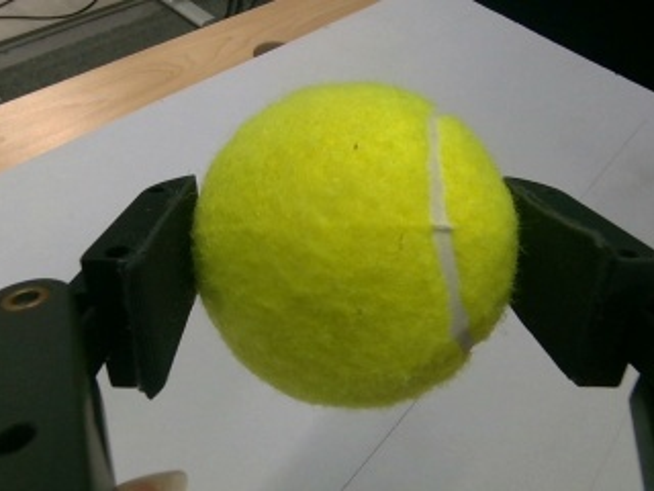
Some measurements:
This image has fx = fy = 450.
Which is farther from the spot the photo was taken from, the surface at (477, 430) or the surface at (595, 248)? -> The surface at (477, 430)
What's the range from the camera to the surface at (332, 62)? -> 0.430 m
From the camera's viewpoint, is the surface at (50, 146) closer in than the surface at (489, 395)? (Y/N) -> N
